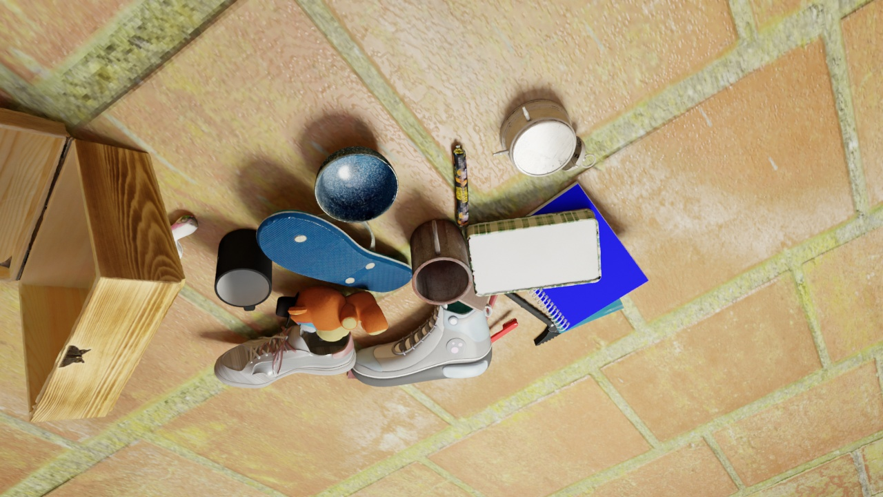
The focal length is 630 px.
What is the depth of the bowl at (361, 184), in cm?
87.3
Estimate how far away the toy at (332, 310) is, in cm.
101.0
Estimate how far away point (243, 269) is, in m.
0.897
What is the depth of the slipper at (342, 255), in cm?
95.7
